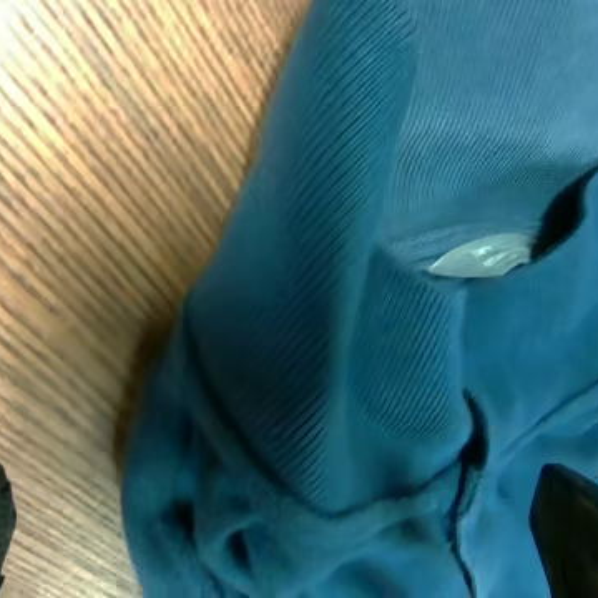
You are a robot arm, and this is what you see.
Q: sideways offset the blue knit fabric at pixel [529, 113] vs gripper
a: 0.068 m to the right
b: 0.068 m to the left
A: a
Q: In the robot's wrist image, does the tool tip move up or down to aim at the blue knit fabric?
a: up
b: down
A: a
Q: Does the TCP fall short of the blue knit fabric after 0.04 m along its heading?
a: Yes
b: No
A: a
